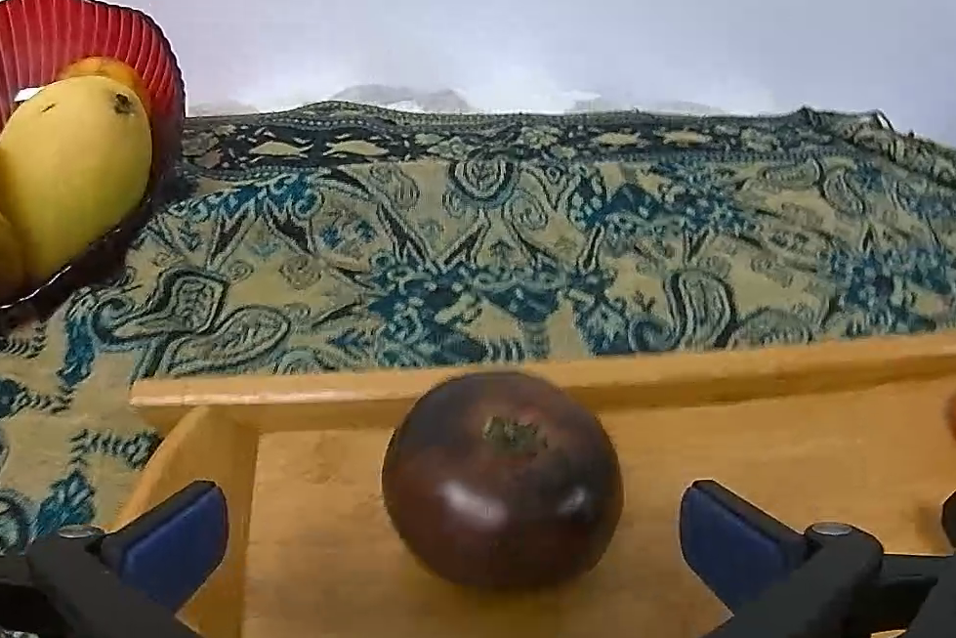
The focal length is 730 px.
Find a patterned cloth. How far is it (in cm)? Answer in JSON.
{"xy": [561, 233], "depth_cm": 34.9}
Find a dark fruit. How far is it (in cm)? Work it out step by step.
Location: (502, 482)
Endpoints: (381, 482), (622, 482)
Apparent span = 622 - 381 = 241 px
Real span ≈ 6.5 cm
Distance = focal length × real span / apparent span = 730 × 6.5 / 241 = 19.7 cm
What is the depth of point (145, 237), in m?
0.32
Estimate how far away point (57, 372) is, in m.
0.27
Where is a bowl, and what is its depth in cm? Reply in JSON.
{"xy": [49, 33], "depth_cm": 37.2}
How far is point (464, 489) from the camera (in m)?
0.18
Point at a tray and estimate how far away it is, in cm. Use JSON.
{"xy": [805, 369], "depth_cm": 24.8}
